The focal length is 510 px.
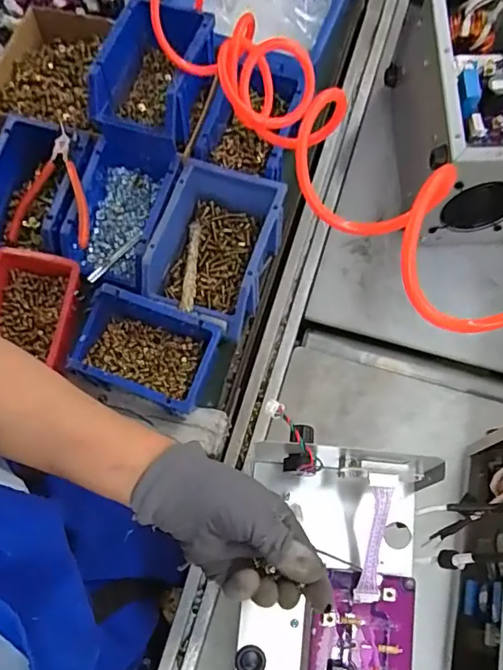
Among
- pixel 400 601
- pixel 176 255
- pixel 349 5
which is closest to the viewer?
pixel 400 601

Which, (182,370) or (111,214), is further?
(111,214)

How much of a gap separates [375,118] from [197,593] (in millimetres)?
685

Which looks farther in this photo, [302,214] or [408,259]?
[302,214]

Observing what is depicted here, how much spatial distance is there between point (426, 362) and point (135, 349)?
366mm

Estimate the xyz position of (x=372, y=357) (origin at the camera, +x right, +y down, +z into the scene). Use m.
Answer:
(0.156, 0.037, 0.668)

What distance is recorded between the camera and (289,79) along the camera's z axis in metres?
0.713

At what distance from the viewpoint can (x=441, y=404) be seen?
0.620m

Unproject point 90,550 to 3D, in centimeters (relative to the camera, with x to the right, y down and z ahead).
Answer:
(-13.8, 18.7, 41.3)

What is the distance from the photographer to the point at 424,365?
66.5cm

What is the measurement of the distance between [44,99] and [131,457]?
0.579 m

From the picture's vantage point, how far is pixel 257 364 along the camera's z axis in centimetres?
64.9

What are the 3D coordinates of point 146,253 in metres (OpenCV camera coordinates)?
(-0.114, -0.079, 0.597)

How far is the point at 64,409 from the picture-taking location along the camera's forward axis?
1.147 feet

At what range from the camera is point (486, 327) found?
33.0 centimetres

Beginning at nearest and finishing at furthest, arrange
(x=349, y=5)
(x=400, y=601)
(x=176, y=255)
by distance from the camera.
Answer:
1. (x=400, y=601)
2. (x=176, y=255)
3. (x=349, y=5)

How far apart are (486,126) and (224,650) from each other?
25.45 inches

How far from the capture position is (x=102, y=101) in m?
0.652

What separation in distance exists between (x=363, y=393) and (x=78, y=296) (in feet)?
1.176

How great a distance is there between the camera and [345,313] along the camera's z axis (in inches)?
26.88

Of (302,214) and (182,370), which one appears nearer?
(182,370)

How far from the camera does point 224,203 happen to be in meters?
0.675

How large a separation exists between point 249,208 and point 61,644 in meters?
0.523
